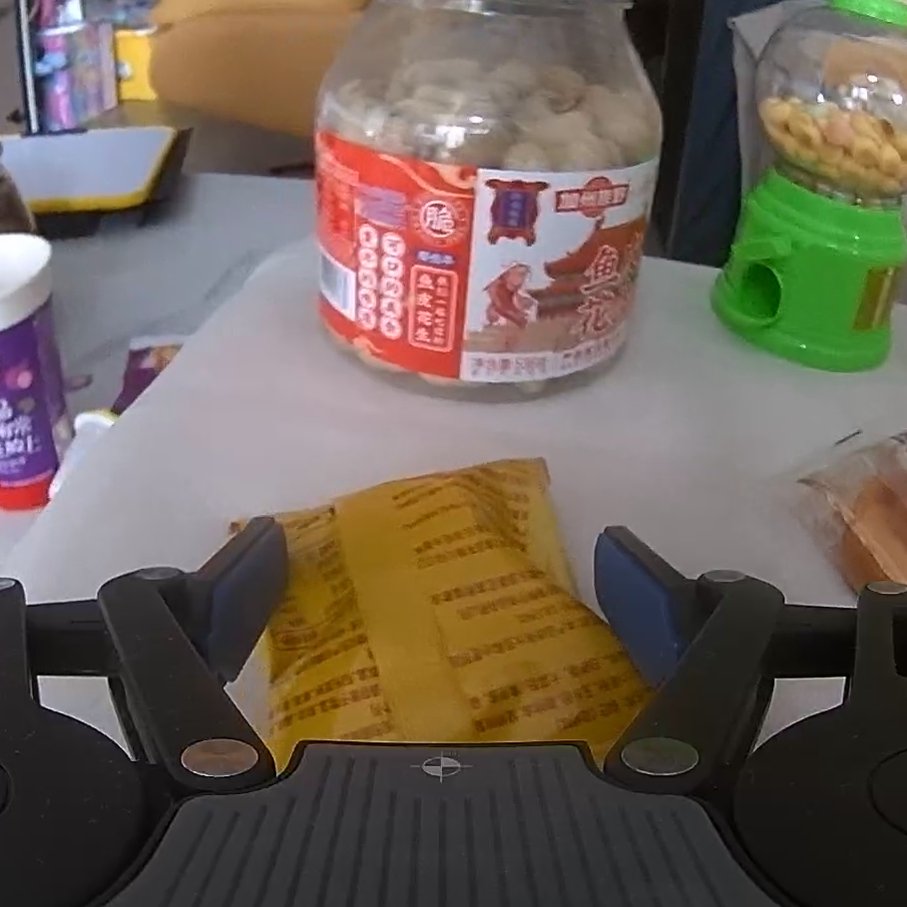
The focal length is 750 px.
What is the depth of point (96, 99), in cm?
254.9
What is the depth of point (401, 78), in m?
0.210
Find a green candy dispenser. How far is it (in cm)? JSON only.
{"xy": [854, 95], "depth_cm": 23.4}
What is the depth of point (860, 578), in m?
0.169
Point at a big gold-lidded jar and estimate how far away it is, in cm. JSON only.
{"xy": [488, 109], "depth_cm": 20.6}
